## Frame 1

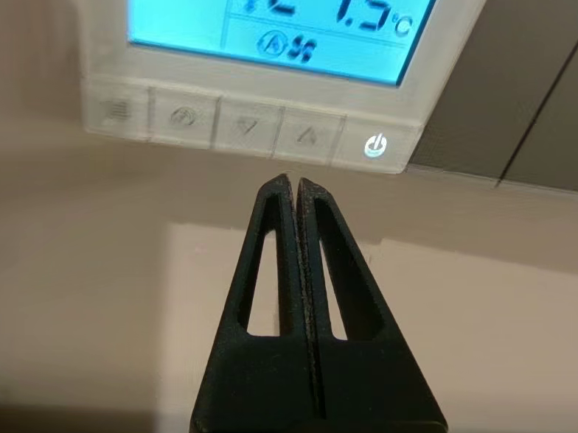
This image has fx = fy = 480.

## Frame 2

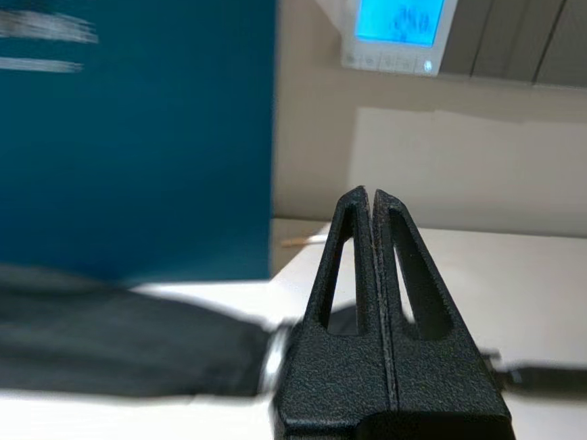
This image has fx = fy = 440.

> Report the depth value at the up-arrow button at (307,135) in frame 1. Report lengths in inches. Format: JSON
{"answer_in": 5}
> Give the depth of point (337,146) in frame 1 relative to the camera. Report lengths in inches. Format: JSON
{"answer_in": 5}
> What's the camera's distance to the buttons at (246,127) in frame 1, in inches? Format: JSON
{"answer_in": 5}
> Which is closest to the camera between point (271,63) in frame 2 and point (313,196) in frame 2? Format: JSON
{"answer": "point (271,63) in frame 2"}
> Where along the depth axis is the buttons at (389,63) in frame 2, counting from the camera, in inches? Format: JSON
{"answer_in": 14}
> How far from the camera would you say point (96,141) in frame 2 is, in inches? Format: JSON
{"answer_in": 12}
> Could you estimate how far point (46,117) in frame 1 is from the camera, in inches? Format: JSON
{"answer_in": 5}
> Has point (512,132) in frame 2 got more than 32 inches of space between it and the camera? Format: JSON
{"answer": false}
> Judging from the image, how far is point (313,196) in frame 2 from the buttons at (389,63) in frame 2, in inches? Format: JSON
{"answer_in": 7}
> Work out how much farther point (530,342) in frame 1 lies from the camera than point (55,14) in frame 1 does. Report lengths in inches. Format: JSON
{"answer_in": 5}
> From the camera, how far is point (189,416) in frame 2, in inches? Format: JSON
{"answer_in": 13}
